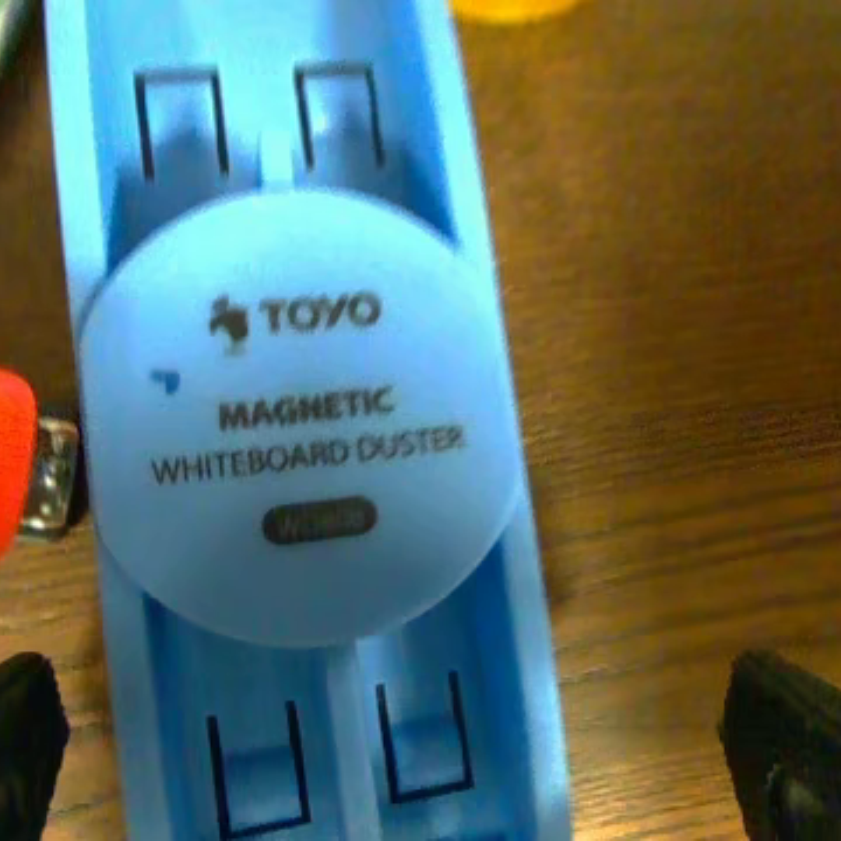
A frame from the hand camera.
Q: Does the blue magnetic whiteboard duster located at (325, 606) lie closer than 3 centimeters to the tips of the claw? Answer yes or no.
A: Yes
